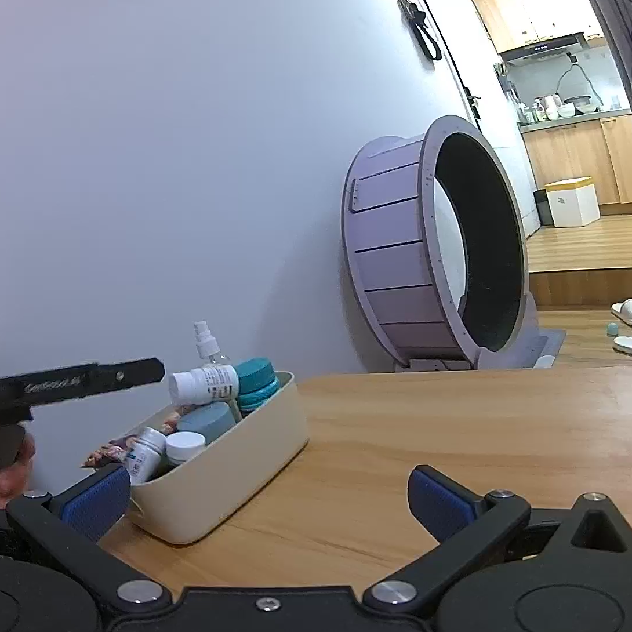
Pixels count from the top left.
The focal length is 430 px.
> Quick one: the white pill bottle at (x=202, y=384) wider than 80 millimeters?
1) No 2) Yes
1
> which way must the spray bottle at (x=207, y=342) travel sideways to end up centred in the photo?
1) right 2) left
1
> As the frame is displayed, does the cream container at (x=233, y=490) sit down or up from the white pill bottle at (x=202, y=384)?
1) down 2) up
1
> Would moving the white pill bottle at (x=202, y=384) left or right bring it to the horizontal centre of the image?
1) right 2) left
1
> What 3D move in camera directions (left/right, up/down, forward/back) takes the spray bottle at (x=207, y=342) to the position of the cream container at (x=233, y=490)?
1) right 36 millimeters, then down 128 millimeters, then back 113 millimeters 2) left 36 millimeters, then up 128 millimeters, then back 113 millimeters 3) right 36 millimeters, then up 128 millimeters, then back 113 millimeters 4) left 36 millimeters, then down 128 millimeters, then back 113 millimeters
1
